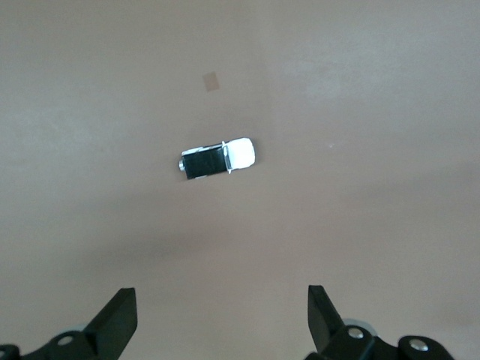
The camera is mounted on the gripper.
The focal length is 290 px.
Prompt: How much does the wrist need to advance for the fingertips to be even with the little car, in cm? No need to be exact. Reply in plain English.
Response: 36 centimeters or so.

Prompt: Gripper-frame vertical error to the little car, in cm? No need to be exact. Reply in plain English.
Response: Target offset 8 centimeters up.

